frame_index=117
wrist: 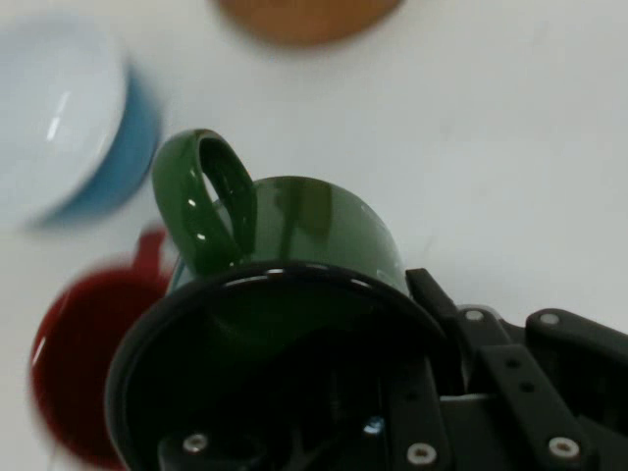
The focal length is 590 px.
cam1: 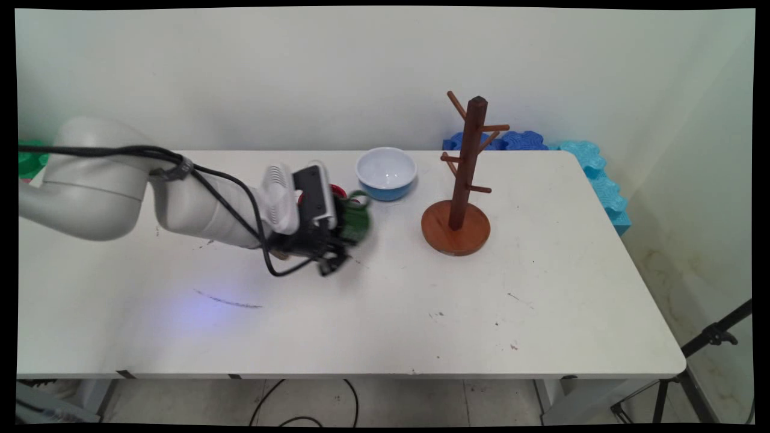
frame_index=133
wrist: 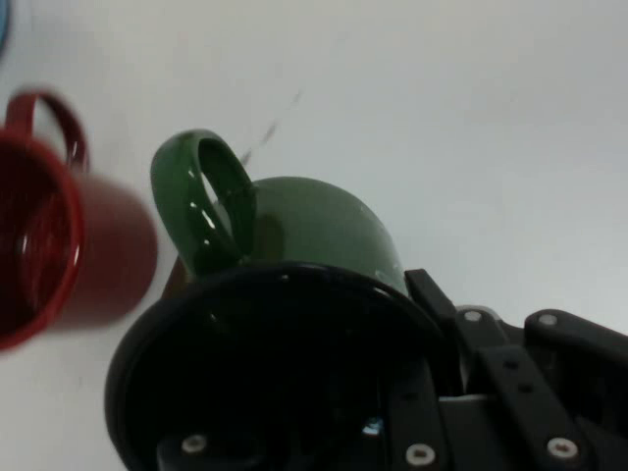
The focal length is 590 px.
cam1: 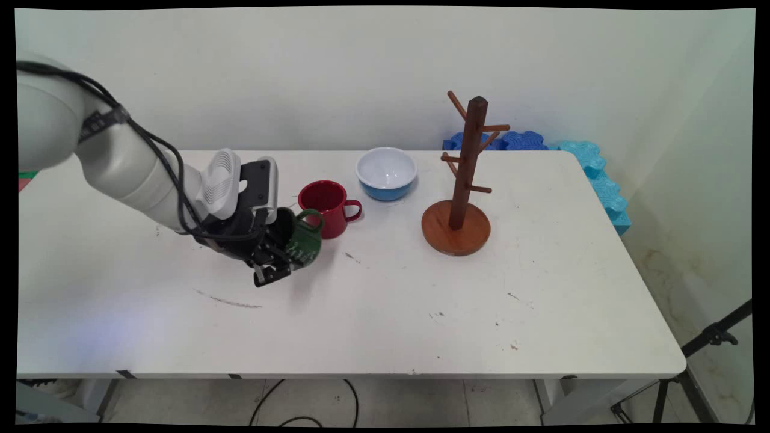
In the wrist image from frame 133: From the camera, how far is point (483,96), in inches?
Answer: 12.7 inches.
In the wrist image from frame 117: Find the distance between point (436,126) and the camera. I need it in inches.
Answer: 13.3 inches.
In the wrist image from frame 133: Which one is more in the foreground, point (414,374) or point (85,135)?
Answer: Point (414,374).
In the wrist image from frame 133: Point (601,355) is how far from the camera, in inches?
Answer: 5.2 inches.
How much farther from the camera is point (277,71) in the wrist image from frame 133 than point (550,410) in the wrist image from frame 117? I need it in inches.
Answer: 9.5 inches.
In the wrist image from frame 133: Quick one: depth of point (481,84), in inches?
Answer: 12.7 inches.
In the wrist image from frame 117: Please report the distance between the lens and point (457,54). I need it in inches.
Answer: 13.5 inches.
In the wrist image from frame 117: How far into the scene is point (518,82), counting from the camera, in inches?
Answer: 12.9 inches.
